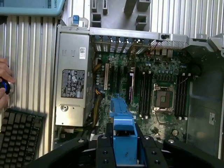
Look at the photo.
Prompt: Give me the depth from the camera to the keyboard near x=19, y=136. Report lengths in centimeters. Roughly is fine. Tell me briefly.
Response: 44 cm.

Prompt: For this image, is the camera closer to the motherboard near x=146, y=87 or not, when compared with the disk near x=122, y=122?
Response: No

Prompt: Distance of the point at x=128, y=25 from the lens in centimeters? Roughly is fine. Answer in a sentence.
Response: It's roughly 47 cm from the lens.

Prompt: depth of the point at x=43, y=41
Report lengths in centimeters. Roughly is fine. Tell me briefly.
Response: Estimated at 47 cm.

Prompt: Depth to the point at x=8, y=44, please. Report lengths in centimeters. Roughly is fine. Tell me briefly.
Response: Around 47 cm.

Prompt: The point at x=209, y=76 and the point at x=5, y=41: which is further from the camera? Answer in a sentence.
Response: The more distant is the point at x=5, y=41.

